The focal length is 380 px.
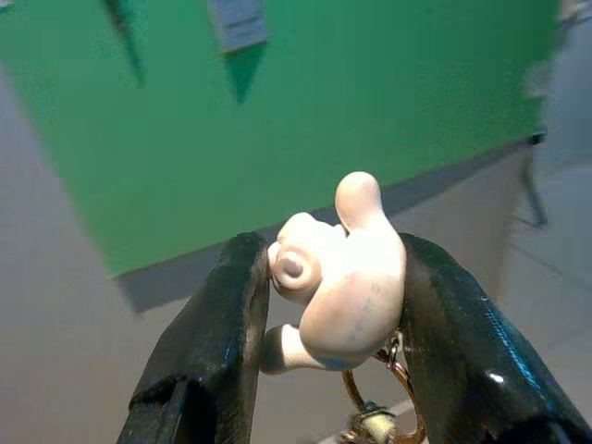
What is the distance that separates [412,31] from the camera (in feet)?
1.262

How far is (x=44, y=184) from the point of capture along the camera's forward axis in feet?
1.046

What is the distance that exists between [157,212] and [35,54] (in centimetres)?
15.2

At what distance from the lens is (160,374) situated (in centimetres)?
5.9

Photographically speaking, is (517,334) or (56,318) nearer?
(517,334)

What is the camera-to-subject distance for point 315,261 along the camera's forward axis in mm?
86

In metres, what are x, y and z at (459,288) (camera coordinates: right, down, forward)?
(0.029, 0.012, 0.069)

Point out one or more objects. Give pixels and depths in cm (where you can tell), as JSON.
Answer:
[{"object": "gold ring", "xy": [388, 399]}, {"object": "keys", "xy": [338, 278], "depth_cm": 8.1}]

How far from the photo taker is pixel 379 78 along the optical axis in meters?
0.393

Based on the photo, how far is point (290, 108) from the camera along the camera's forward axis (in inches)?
14.45

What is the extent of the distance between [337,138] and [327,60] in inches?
3.10

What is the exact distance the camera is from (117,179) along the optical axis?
33.2cm

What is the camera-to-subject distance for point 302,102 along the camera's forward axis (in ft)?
1.209

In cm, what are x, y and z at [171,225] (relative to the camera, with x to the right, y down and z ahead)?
(-12.4, 0.1, 37.1)

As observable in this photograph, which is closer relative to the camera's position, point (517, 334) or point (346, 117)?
point (517, 334)

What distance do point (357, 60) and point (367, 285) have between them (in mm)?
346

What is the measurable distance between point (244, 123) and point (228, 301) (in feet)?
1.015

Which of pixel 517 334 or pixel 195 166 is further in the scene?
pixel 195 166
